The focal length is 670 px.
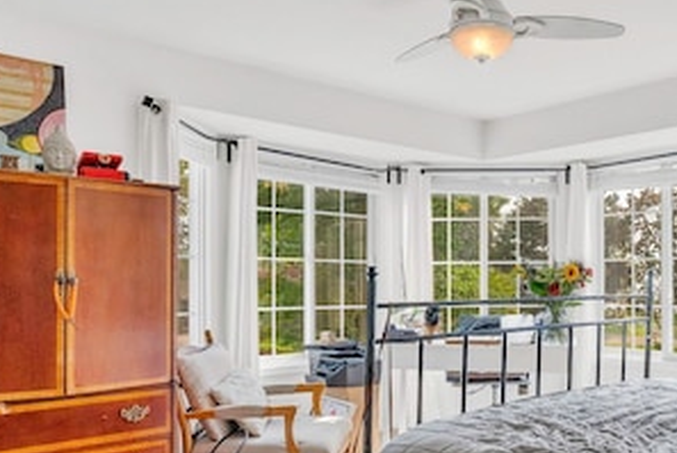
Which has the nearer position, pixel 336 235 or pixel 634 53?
pixel 634 53

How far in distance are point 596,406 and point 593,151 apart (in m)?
2.92

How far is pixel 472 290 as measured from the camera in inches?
210

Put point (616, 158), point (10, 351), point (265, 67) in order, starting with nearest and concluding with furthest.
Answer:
1. point (10, 351)
2. point (265, 67)
3. point (616, 158)

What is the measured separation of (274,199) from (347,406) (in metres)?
1.61

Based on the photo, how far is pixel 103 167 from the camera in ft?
9.88

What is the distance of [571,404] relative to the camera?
2279 millimetres

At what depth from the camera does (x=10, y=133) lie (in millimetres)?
3358

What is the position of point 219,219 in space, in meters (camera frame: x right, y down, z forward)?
(-0.73, -0.03, 4.51)

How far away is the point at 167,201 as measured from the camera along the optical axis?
10.2ft

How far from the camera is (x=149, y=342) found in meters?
3.01

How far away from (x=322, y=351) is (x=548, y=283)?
1.84 meters

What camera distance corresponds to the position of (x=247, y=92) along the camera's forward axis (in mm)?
4103

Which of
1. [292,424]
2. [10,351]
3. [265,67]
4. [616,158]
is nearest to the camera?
[10,351]

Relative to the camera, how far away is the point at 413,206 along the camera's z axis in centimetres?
527

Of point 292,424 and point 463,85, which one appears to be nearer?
point 292,424

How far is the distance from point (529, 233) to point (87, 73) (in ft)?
11.1

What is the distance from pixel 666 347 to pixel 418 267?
6.42 ft

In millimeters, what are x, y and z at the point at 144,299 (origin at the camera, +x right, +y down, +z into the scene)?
(-810, 324, 3026)

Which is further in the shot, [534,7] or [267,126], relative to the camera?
[267,126]

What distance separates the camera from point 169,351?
305 centimetres

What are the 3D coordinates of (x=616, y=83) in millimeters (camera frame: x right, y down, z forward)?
(1772, -910, 4092)

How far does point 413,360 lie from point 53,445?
2.19 metres
